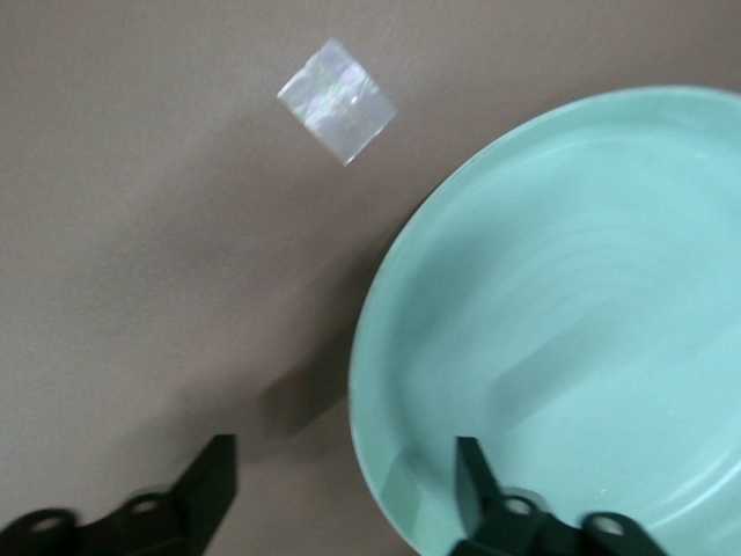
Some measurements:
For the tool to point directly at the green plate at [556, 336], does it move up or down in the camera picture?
Up.
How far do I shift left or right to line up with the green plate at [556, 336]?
My estimate is 7.7 centimeters to the right.
